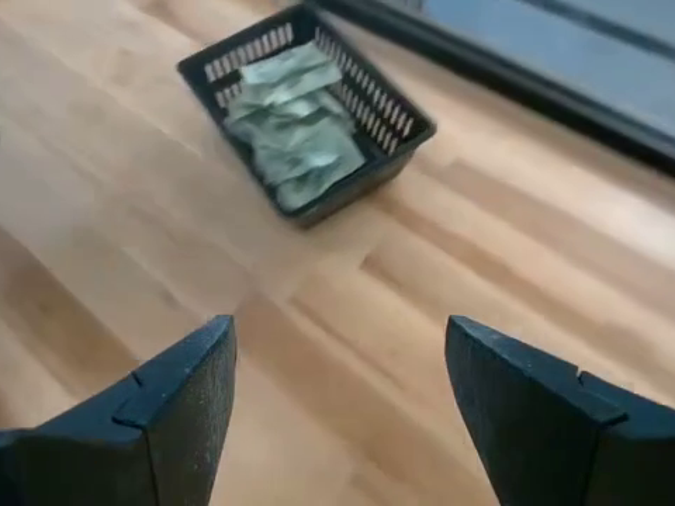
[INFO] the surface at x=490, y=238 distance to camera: 0.313 m
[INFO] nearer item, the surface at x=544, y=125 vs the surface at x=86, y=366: the surface at x=86, y=366
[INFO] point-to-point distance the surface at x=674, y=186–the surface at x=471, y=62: 0.166 m
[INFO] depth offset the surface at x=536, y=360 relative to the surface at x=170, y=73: -0.304 m
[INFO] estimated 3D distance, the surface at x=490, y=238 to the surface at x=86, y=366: 0.276 m
